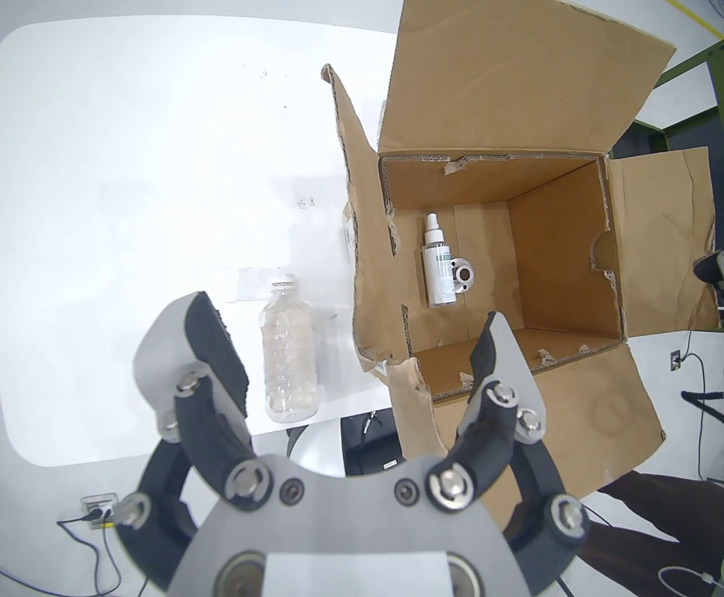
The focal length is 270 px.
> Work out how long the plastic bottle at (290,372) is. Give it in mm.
182
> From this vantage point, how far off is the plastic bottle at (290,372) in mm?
342
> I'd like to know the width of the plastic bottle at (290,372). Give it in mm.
63
